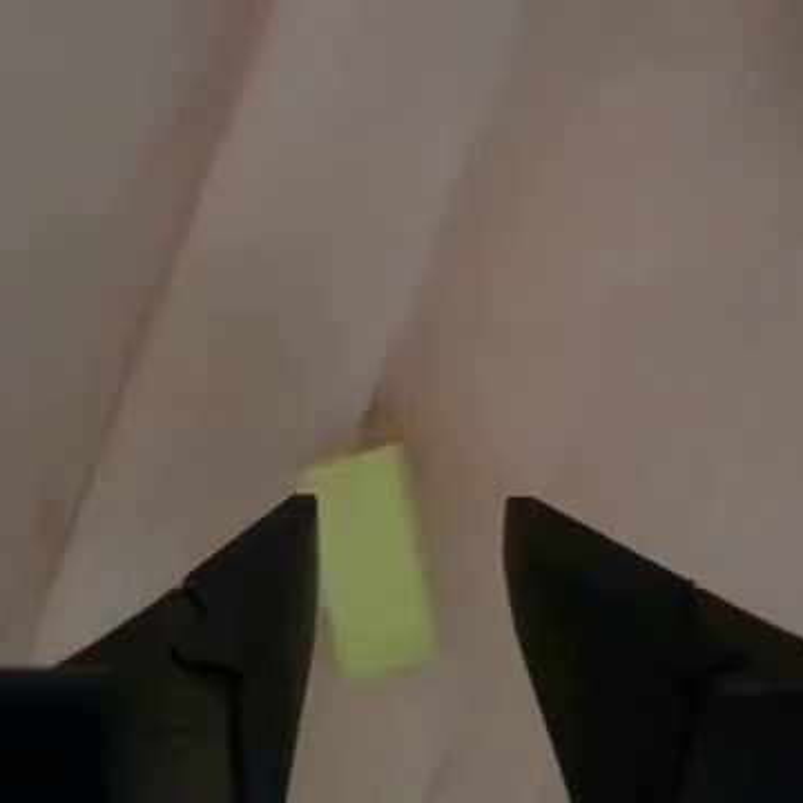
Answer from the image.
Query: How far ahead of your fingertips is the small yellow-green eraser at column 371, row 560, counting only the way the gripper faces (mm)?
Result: Roughly 37 mm.
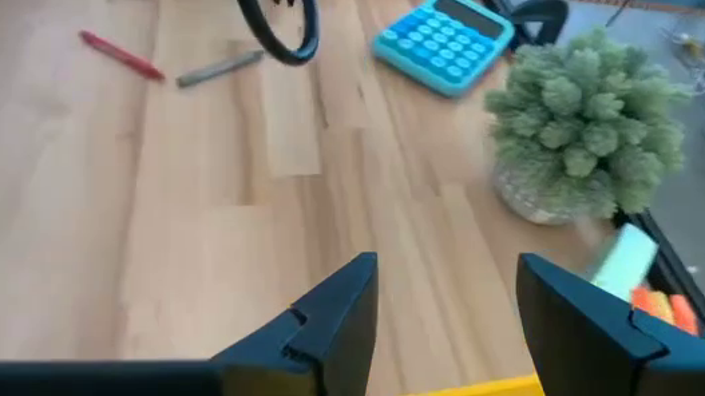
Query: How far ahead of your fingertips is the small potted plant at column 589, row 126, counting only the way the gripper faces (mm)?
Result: Roughly 190 mm.
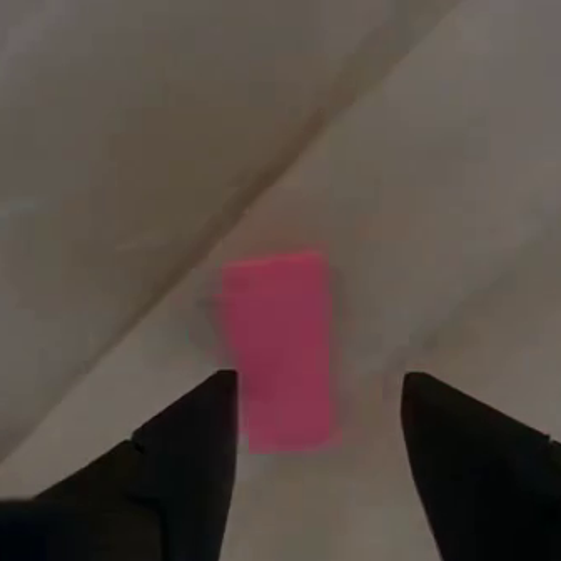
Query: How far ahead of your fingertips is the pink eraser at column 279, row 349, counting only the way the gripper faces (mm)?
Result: Roughly 9 mm.
